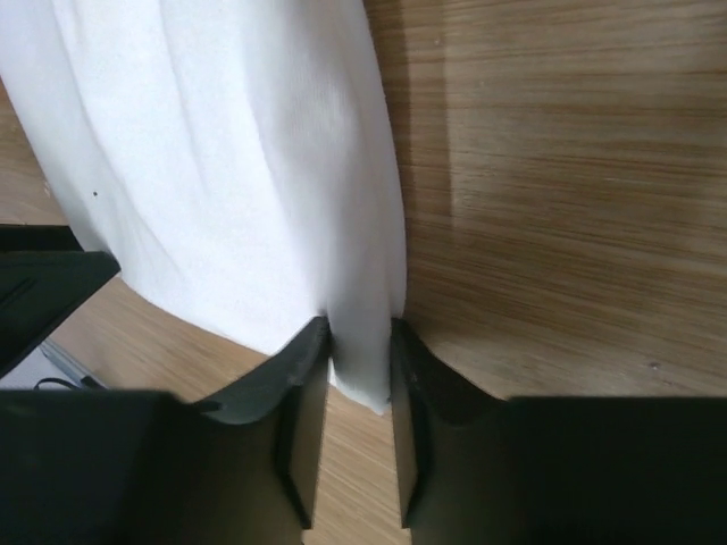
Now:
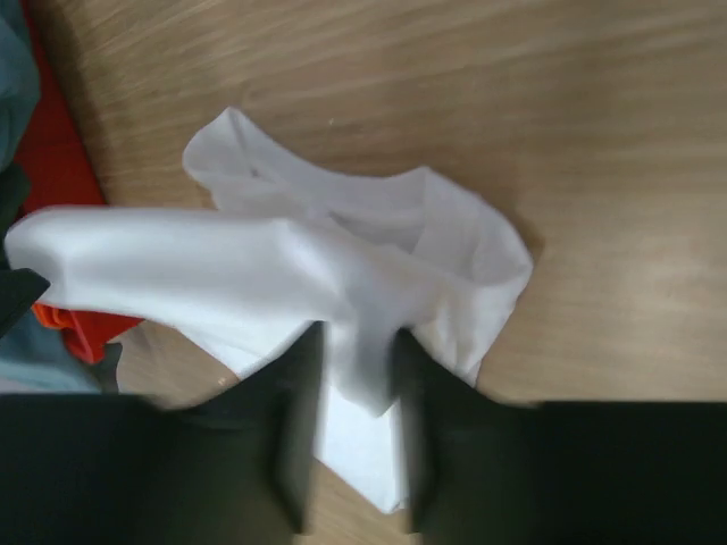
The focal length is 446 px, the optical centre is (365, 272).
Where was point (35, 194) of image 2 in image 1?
out of view
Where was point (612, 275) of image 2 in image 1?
out of view
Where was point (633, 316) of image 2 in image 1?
out of view
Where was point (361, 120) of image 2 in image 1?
out of view
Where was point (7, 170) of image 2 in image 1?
out of view
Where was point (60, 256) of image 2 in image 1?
out of view
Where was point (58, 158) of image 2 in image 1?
out of view
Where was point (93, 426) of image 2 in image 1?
on the gripper
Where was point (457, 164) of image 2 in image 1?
out of view
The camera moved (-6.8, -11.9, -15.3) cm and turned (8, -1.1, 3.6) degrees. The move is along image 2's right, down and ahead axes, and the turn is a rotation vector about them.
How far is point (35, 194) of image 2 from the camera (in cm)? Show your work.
Match in image 1: out of view, so can't triangulate
Depth by eye ≈ 40.7 cm
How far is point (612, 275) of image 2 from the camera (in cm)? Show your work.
Match in image 1: out of view, so can't triangulate
Depth by eye ≈ 19.2 cm
